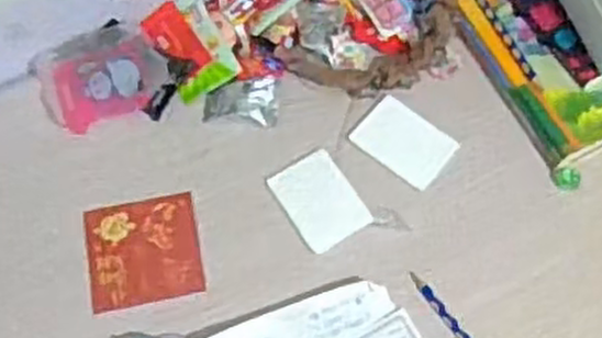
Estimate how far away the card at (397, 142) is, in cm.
66.7
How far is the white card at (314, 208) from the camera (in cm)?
64.3
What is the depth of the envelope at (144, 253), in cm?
63.1
